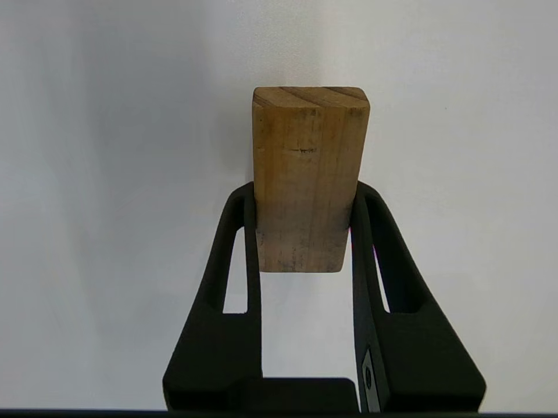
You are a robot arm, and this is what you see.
What's the range from the camera to the spot at (451, 109) (centimetres)? Just the number. 21.9
Give the depth of the spot at (58, 136) relative to the camera. I need it in centimetres. Just the number. 18.0
Straight-line distance, the spot at (451, 109) to the spot at (546, 100) (centimetres)? Just the number. 6.1
Tell me the distance from the camera to the spot at (134, 205). I need it in centimetres. Just the number. 19.9
What's the camera's distance to the spot at (521, 64) (centimetres)? Just the number. 21.8
Say which is nearer to the lens: the spot at (521, 296) or the spot at (546, 100). spot at (546, 100)
